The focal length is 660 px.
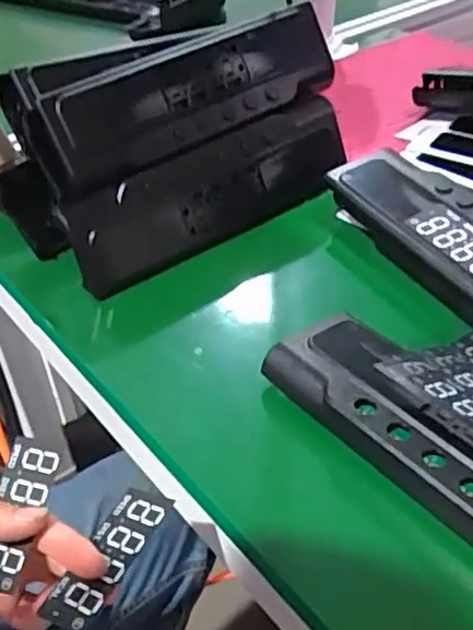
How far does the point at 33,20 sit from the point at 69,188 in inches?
27.45

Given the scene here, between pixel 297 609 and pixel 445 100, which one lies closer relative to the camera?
pixel 297 609

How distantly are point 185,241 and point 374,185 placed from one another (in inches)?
5.67

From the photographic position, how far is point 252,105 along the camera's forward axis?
527mm

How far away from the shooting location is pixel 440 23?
0.917m

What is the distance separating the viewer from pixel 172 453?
365 mm

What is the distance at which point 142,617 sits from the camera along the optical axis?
0.542 m

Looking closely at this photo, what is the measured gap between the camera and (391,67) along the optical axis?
0.770 m

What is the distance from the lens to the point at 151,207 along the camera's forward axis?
0.479 m

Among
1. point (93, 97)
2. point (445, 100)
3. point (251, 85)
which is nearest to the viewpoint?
point (93, 97)

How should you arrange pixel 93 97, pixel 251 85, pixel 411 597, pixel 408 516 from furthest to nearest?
pixel 251 85, pixel 93 97, pixel 408 516, pixel 411 597

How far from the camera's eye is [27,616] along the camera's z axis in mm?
316

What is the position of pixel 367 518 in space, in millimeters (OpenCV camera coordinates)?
(66, 102, 331)

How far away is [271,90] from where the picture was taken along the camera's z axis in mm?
535

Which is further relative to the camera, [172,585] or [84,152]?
[172,585]

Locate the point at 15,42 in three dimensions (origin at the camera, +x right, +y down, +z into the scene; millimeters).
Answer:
(-348, -427, 1059)

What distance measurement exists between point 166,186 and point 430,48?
0.447 metres

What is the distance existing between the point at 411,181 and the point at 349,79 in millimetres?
291

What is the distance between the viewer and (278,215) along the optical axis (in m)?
0.542

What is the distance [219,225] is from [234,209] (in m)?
0.019

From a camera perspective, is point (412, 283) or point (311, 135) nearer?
point (412, 283)

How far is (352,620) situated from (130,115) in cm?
35.0

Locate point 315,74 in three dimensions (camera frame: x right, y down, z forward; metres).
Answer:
(0.062, -0.192, 0.558)
